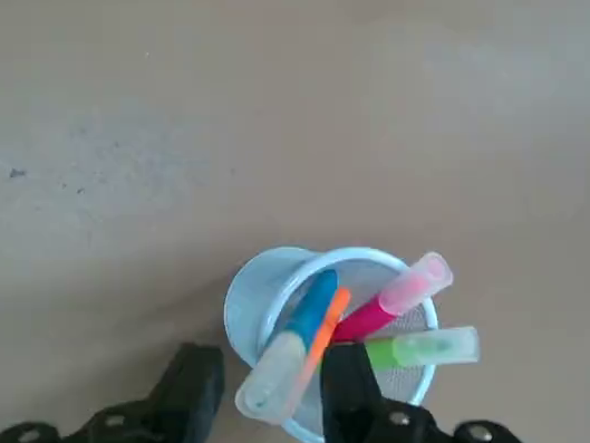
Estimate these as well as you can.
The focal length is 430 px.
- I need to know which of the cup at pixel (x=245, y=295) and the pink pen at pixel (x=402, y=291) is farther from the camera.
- the cup
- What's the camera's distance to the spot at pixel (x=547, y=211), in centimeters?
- approximately 35.8 cm
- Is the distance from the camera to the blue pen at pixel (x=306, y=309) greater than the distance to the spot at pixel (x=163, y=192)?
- no
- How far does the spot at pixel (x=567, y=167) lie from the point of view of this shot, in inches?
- approximately 14.5 in
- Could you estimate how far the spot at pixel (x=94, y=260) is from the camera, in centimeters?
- approximately 24.1 cm
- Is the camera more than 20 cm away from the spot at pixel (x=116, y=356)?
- yes
